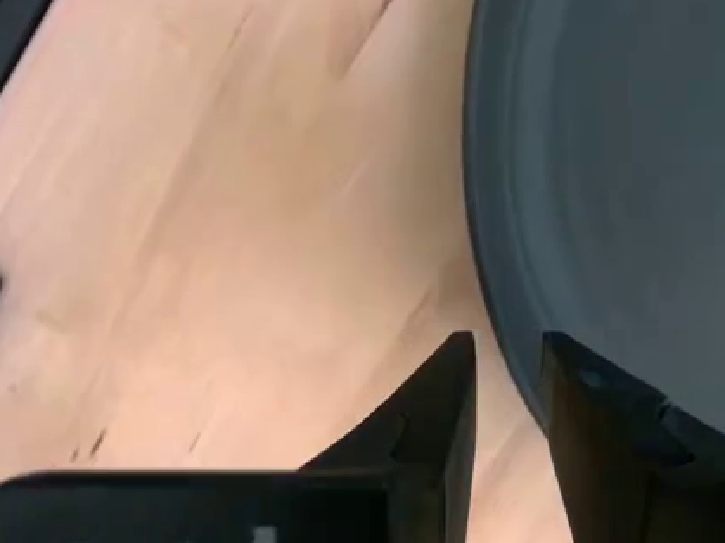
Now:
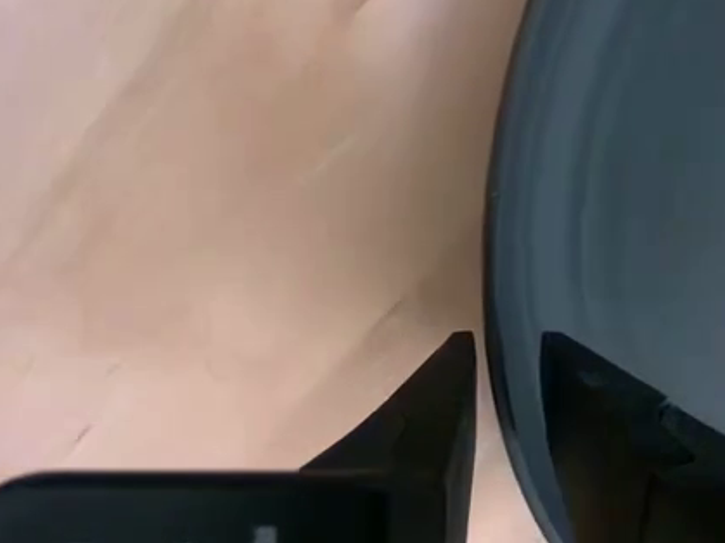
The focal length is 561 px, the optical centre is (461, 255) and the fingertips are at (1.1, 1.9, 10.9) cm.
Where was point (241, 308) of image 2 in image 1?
[299, 320]
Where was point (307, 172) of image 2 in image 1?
[332, 201]
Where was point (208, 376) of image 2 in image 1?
[282, 380]
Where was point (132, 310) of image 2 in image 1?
[217, 335]
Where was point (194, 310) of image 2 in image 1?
[263, 327]
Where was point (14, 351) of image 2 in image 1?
[136, 382]
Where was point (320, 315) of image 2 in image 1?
[365, 314]
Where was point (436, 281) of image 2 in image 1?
[454, 270]
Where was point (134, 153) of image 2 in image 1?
[197, 212]
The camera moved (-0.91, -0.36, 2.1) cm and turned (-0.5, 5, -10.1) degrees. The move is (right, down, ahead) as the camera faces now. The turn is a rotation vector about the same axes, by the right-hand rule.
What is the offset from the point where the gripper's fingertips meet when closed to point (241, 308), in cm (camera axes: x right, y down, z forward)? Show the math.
In image 1: (299, 320)
Lens distortion: small
Corrected for the turn = (299, 320) rotated by (0.5, -5, 10.1) degrees = (236, 282)
Disparity in y = 282 - 308 = -26 px
Pixels from centre = 282 - 255 = 27 px
Depth = (focal length × move down - pixels from centre × move ahead) / disparity = (561 × (-0.36) - 27 × 2.1) / (-26) = (-201.96 - 56.7) / (-26) = -258.66 / (-26) = 9.9 cm
Right of the camera = (x - centre x) × depth / focal length = (241 - 461) × 9.9 / 561 = -3.9 cm
Down from the camera = (y - centre y) × depth / focal length = (308 - 255) × 9.9 / 561 = 0.9 cm
Offset = (right, down, depth) - fingertips = (-3.9, 0.9, 9.9) - (1.1, 1.9, 10.9) = (-5.0, -1.0, -1.0) cm
If I closed now, would that point be between the fingertips? maybe
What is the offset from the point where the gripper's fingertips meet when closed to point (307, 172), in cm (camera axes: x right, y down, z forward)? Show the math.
In image 1: (332, 201)
Lens distortion: small
Corrected for the turn = (332, 201) rotated by (0.5, -5, 10.1) degrees = (292, 168)
Disparity in x = 292 - 307 = -15 px
Pixels from centre = 292 - 461 = -169 px
Depth = (focal length × move right - pixels from centre × move ahead) / disparity = (561 × (-0.91) - (-169) × 2.1) / (-15) = (-510.51 - (-354.9)) / (-15) = -155.61 / (-15) = 10.4 cm
Right of the camera = (x - centre x) × depth / focal length = (307 - 461) × 10.4 / 561 = -2.9 cm
Down from the camera = (y - centre y) × depth / focal length = (172 - 255) × 10.4 / 561 = -1.5 cm
Offset = (right, down, depth) - fingertips = (-2.9, -1.5, 10.4) - (1.1, 1.9, 10.9) = (-4.0, -3.4, -0.5) cm
If I closed now, would that point be between the fingertips? no
